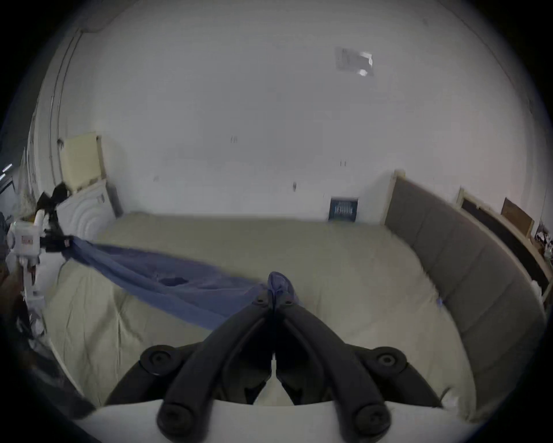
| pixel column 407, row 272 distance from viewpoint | 18.7 inches |
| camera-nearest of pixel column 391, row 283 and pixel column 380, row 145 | pixel column 391, row 283 |
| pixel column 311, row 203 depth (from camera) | 37.8 inches |
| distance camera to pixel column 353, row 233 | 31.1 inches |
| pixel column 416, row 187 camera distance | 23.0 inches |
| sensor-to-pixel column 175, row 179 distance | 37.2 inches |
